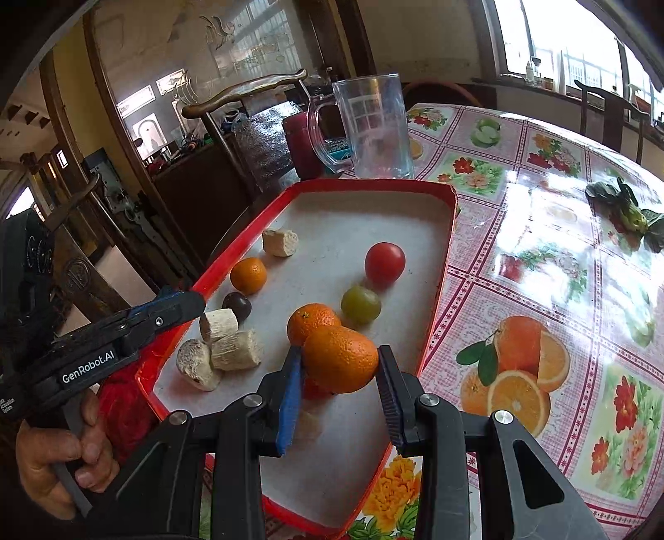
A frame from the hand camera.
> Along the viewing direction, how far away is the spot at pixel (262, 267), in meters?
About 0.226 m.
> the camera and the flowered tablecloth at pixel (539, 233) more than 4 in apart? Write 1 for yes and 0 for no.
1
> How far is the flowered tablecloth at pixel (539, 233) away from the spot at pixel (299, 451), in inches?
About 11.1 in, straight-line.
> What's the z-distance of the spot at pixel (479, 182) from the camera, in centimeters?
Around 27.6 cm.
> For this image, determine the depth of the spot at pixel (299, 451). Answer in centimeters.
Roughly 12.9 cm from the viewpoint.
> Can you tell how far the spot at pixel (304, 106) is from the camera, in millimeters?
Estimated at 718 mm.
